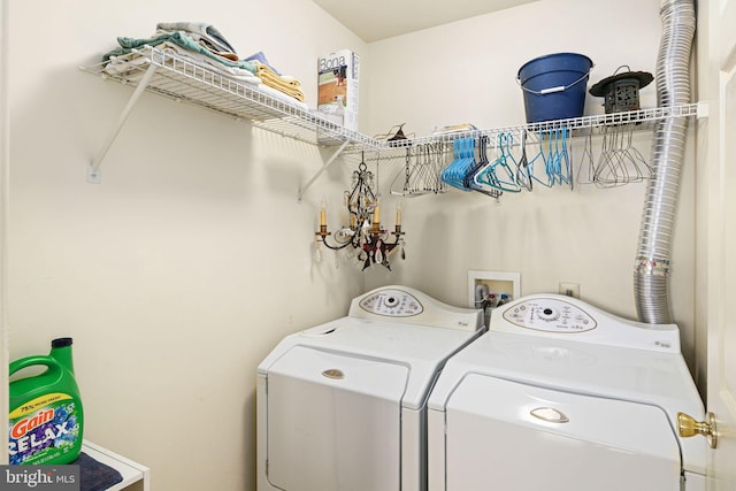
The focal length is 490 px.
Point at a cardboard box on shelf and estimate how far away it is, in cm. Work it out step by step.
Pixel: (338, 87)
Endpoints: (337, 51), (342, 125)
Size in pixels = sqrt((342 - 337)^2 + (125 - 51)^2) = 74 px
Actual size ≈ 30.9 cm
Depth = focal length * actual size / size in pixels = 490 * 30.9 / 74 = 204.6 cm
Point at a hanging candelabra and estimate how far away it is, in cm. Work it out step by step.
Pixel: (363, 224)
Endpoints: (353, 171), (375, 263)
Size in pixels = sqrt((375 - 353)^2 + (263 - 171)^2) = 95 px
Actual size ≈ 41.4 cm
Depth = focal length * actual size / size in pixels = 490 * 41.4 / 95 = 213.5 cm
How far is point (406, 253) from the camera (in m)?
2.431
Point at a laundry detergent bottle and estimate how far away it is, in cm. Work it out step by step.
Pixel: (46, 409)
Endpoints: (41, 463), (54, 339)
Size in pixels = sqrt((54 - 41)^2 + (463 - 339)^2) = 125 px
Actual size ≈ 28.2 cm
Depth = focal length * actual size / size in pixels = 490 * 28.2 / 125 = 110.5 cm
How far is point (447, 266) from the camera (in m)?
2.306
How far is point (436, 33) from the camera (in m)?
2.360
